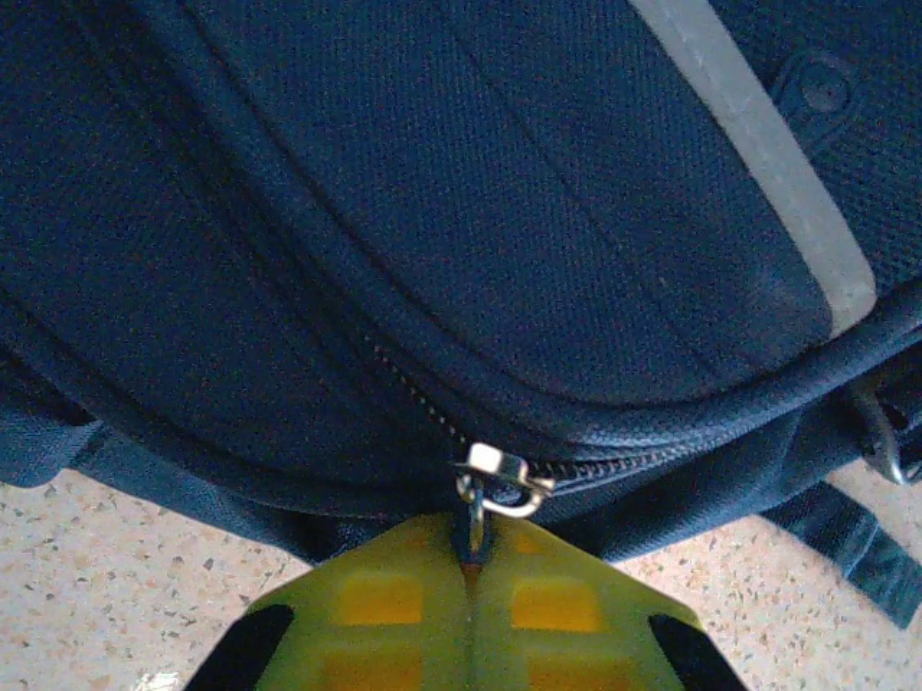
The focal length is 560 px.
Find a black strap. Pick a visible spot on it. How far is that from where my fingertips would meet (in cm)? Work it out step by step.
Where the fingertips would meet: at (468, 550), depth ≈ 9.3 cm
Black strap: at (821, 517), depth ≈ 21.1 cm
Ahead = object depth - fingertip depth = 21.1 - 9.3 = 11.8 cm
Right of the fingertips ≈ 13.6 cm
Down from the fingertips ≈ 3.2 cm
Straight-line distance = sqrt(ahead^2 + right^2 + down^2) = sqrt(11.8^2 + 13.6^2 + 3.2^2) = 18.3 cm
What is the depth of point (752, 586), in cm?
20.7
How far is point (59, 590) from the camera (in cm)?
15.9
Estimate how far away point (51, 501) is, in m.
0.159
